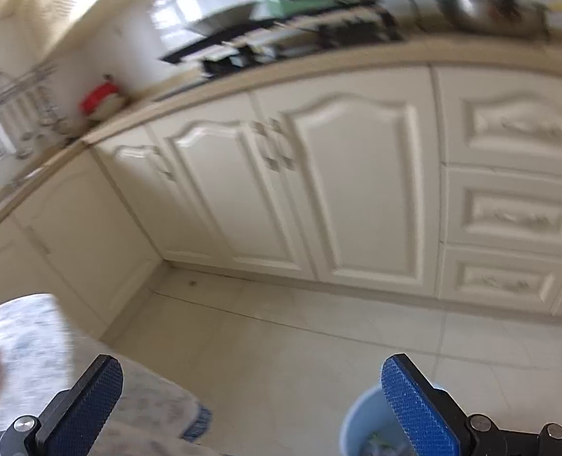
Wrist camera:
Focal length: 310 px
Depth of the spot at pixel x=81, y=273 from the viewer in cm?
~106.8 centimeters
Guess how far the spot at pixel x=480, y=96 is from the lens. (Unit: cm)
~47.6 centimeters
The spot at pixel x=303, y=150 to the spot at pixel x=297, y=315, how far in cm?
~58.9 centimeters
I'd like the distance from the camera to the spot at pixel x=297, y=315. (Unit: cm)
~107.0 centimeters
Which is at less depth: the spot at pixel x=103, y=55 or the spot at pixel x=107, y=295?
the spot at pixel x=107, y=295
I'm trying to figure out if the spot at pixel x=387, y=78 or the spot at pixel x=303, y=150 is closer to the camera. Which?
the spot at pixel x=387, y=78
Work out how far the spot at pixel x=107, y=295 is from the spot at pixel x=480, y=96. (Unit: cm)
~143.7 centimeters
